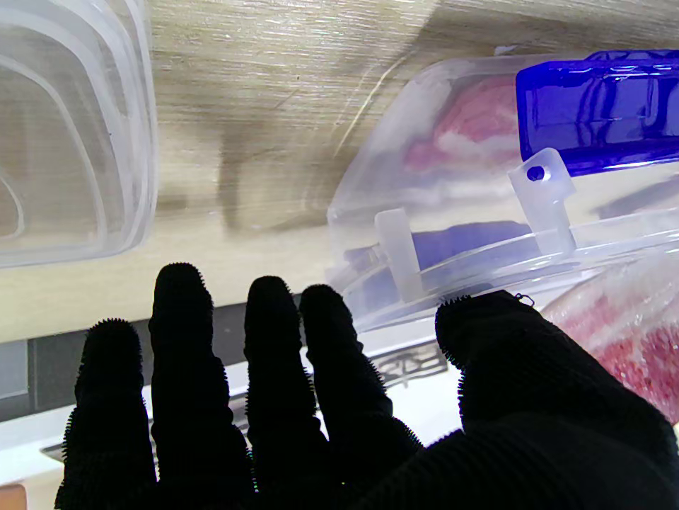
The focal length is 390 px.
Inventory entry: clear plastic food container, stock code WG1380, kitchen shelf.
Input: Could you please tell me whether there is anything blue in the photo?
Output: Yes, there is a shiny blue plastic part on the right side.
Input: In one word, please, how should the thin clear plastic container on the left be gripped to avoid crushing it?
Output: Gently
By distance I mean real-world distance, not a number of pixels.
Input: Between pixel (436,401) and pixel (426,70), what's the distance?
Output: 0.448 m
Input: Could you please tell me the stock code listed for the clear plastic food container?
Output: The stock code listed is WG1380.
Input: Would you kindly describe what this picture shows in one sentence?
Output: A black-fingered hand reaches toward a wood-grain surface holding clear plastic containers, a blue plastic part and what looks like raw meat, some of it wrapped in clear plastic.
